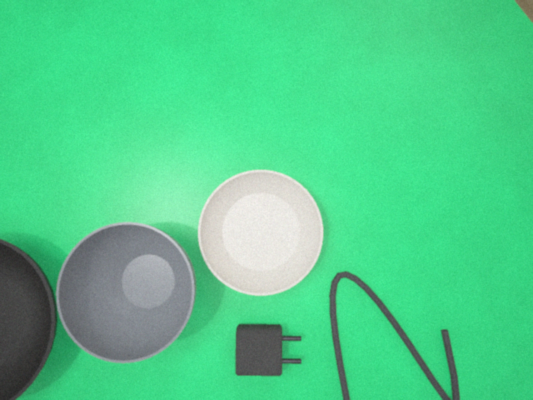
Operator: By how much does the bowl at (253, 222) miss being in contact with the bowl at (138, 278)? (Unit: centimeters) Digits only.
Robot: 1.1
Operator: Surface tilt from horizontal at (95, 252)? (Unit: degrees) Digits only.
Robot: 64
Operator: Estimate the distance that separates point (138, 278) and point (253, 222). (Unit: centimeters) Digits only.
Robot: 11.5
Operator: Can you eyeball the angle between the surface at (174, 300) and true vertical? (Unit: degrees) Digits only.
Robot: 47
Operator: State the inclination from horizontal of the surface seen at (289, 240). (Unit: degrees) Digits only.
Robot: 0
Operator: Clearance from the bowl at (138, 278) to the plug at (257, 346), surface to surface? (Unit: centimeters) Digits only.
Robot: 4.4
